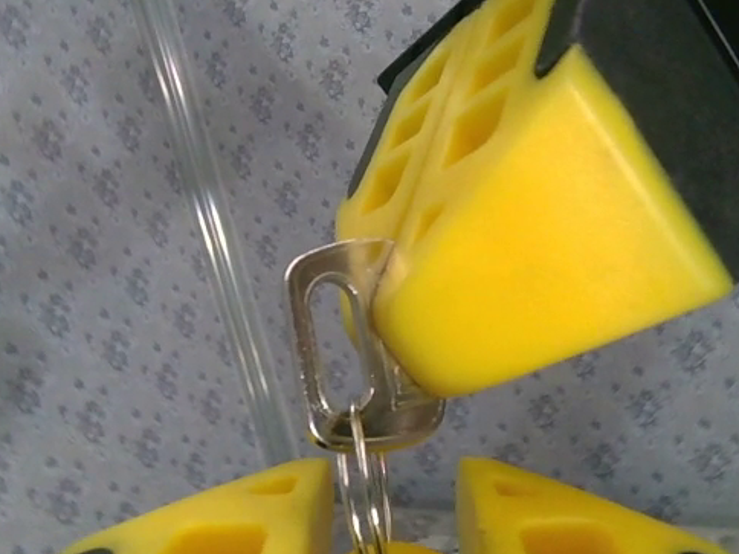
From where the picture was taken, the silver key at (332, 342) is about 85cm away.
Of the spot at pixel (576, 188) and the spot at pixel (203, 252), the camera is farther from the spot at pixel (203, 252).
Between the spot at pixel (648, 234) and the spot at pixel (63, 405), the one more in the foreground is the spot at pixel (648, 234).
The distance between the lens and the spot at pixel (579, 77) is 6cm.
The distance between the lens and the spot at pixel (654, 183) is 7cm.
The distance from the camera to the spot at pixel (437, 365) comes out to 7cm.
